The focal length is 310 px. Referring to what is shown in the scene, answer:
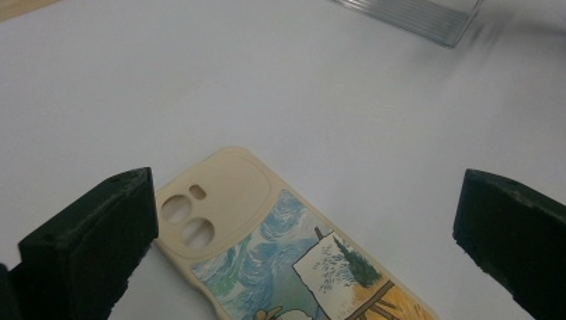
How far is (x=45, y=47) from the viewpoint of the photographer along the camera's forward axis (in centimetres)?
27.8

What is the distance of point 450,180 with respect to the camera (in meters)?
0.228

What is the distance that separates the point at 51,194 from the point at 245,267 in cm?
13.6

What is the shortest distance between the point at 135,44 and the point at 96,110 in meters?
0.093

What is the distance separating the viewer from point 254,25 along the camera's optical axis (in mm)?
330

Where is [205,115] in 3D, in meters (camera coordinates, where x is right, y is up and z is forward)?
(-0.062, 0.036, 0.244)

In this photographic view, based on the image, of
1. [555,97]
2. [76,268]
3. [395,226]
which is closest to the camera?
[76,268]

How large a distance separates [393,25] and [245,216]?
30.0 cm

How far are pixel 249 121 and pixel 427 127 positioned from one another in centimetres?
15.0

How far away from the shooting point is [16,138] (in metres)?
0.215

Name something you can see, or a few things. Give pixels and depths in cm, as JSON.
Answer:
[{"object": "case", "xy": [261, 249], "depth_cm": 17.5}]

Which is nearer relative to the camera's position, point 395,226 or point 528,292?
point 528,292

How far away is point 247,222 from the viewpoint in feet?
0.599

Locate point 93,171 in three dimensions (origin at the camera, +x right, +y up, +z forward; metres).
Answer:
(-0.129, -0.008, 0.204)

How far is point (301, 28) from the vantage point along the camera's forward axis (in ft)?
1.100

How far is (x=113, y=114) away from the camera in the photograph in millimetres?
236

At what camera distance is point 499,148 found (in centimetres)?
25.3

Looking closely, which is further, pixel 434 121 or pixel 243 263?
pixel 434 121
